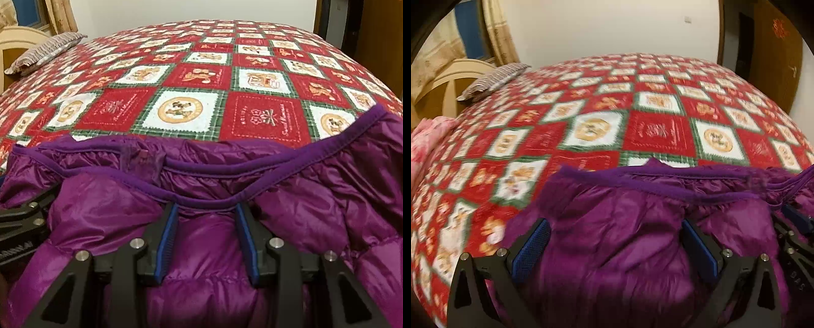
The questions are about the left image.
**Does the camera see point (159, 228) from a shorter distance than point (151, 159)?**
yes

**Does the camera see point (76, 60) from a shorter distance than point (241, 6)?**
yes

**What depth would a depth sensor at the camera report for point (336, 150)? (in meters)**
Roughly 0.101 m.

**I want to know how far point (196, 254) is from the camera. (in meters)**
Point (196, 254) sits about 0.087 m away.

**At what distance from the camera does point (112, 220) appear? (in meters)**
Roughly 0.092 m from the viewpoint.

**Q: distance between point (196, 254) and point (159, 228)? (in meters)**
My estimate is 0.023 m.

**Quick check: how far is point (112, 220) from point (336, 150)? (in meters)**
Best guess: 0.144 m.

